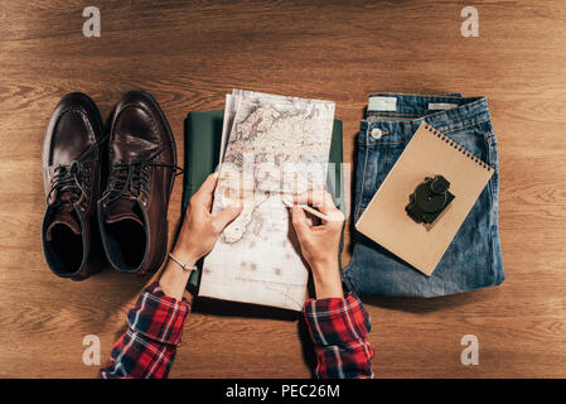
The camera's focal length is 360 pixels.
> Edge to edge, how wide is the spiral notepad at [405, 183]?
14.0 cm
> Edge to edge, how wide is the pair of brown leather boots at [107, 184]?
21.0 cm
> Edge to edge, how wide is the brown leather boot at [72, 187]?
9.0 cm
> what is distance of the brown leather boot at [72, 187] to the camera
58.2 cm
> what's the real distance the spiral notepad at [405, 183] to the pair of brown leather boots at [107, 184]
48.4 cm
